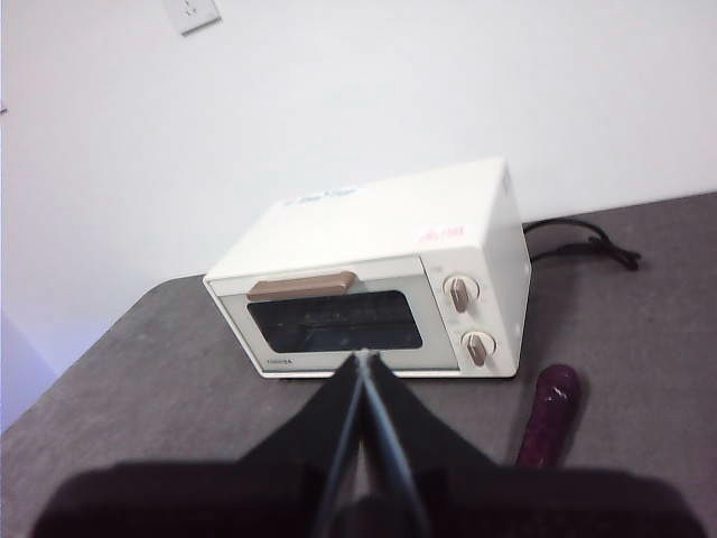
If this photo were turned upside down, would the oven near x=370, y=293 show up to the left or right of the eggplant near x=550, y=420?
Right
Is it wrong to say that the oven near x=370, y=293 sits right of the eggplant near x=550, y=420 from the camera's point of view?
Yes
